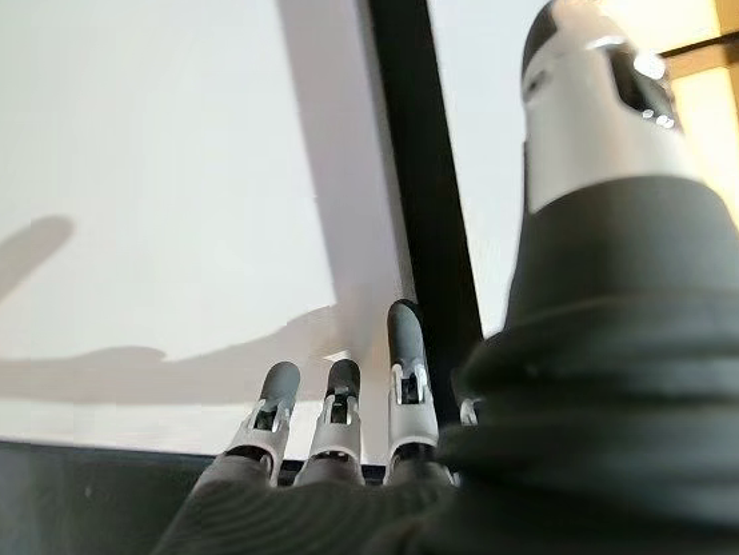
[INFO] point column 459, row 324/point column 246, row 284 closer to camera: Point column 459, row 324
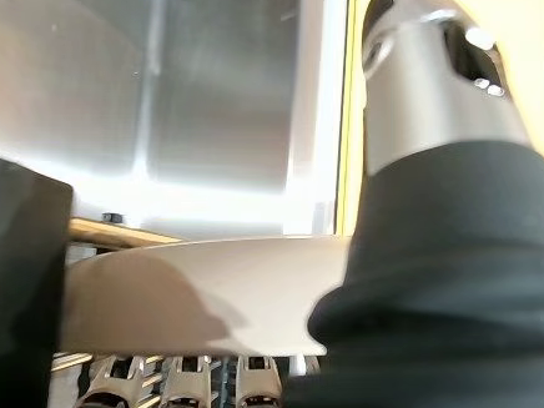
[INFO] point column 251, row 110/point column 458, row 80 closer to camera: Point column 458, row 80
